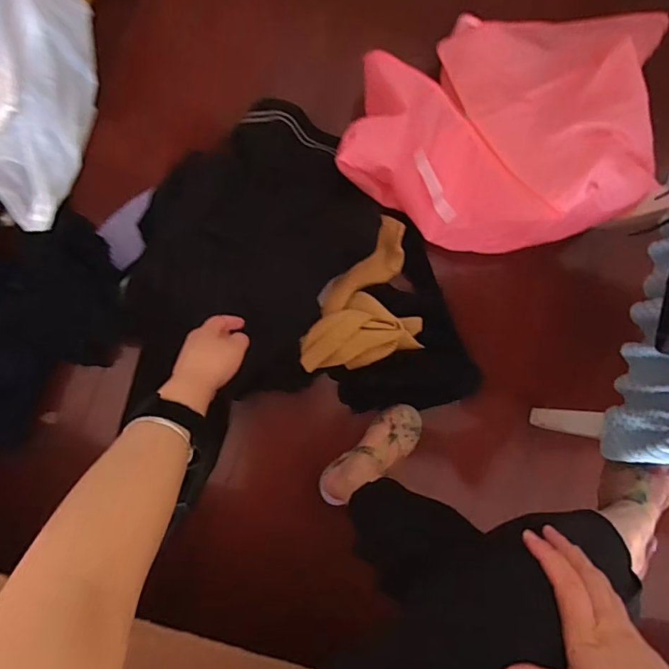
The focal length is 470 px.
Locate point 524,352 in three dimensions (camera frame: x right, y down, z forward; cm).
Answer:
(41.3, 3.9, 98.4)

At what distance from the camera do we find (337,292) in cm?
83.2

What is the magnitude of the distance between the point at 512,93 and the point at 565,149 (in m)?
0.163

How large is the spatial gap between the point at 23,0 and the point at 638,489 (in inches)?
40.18

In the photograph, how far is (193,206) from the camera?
2.509 ft

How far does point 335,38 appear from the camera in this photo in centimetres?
88.5

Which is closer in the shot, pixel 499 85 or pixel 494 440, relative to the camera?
pixel 499 85

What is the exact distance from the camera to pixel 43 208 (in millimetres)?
693

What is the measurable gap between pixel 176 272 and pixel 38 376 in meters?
0.315

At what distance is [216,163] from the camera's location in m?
0.773

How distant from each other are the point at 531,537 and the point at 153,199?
0.823m

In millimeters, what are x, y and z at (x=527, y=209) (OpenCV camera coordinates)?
(334, -216, 788)

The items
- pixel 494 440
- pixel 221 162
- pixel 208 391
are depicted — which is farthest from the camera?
pixel 494 440

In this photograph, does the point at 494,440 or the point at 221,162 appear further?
the point at 494,440

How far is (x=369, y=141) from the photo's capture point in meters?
0.774

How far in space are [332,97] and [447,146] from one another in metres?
0.269

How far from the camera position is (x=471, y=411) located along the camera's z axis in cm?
103.3

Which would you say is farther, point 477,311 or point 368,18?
point 477,311

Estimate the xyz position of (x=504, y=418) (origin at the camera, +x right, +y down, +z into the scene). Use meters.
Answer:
(0.374, 0.183, 0.998)

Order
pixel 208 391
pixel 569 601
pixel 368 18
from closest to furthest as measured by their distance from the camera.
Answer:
pixel 569 601, pixel 208 391, pixel 368 18

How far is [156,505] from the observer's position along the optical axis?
0.343m

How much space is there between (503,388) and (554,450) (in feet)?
0.528

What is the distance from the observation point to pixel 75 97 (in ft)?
2.268
